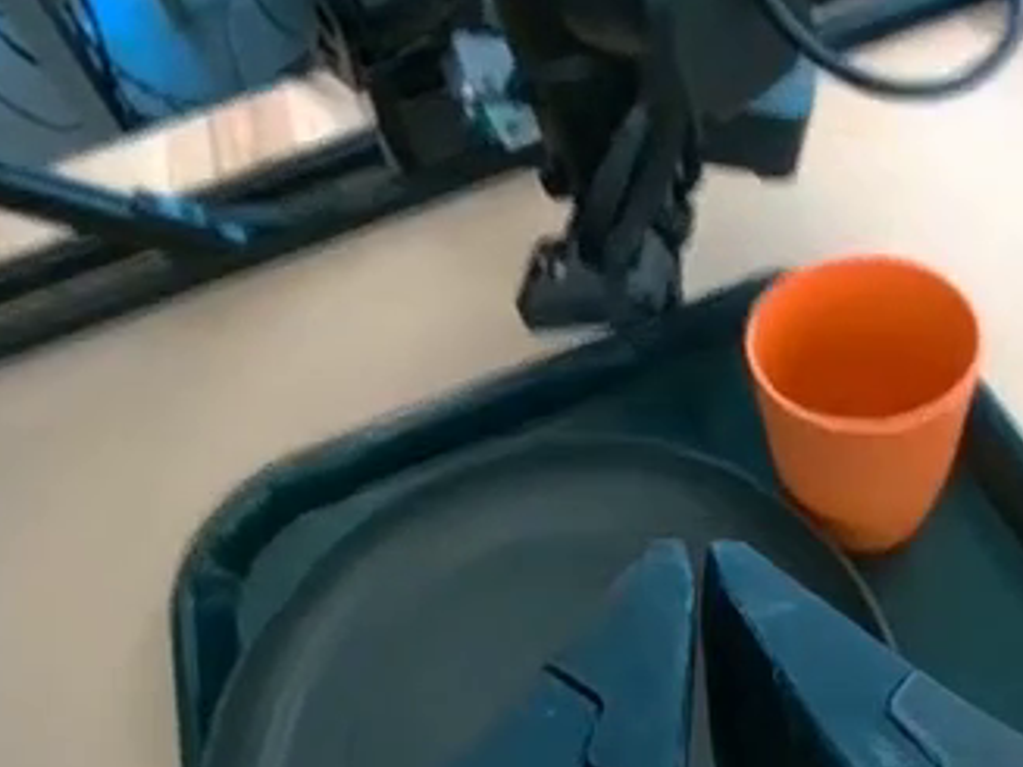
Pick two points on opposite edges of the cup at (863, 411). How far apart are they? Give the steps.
Real size ≈ 11.7 cm
Opposite edges: (863, 255), (863, 552)
Apparent size = 552 - 255 = 297 px
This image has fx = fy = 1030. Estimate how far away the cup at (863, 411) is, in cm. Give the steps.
Distance = focal length · real size / apparent size = 1030 · 11.7 / 297 = 40.6 cm
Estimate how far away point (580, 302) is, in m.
0.384
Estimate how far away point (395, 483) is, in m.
0.483
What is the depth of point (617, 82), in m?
0.383
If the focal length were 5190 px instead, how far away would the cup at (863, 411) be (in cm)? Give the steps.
Distance = focal length · real size / apparent size = 5190 · 11.7 / 297 = 204.5 cm
